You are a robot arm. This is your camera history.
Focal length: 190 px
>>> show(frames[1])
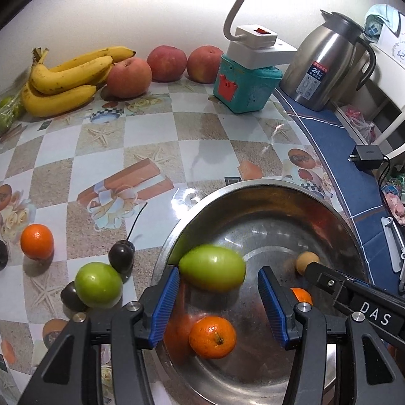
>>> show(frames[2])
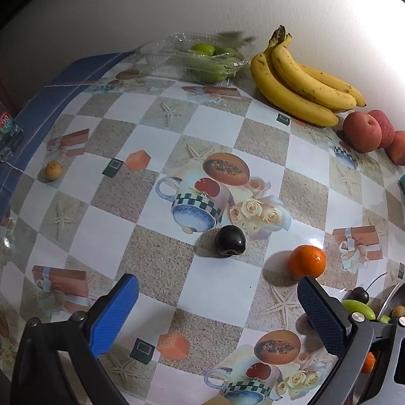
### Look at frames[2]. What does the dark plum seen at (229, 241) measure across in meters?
0.029 meters

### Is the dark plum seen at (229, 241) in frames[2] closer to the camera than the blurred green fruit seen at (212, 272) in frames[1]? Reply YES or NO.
NO

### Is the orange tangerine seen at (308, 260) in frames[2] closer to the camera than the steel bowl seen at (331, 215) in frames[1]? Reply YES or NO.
YES

